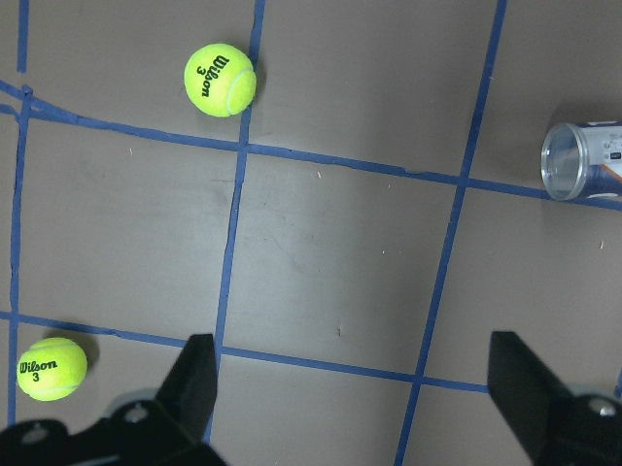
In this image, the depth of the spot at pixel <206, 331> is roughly 53.3 centimetres.
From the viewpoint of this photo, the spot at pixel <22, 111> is 48.2 centimetres away.
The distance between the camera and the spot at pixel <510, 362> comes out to 12.7 centimetres.
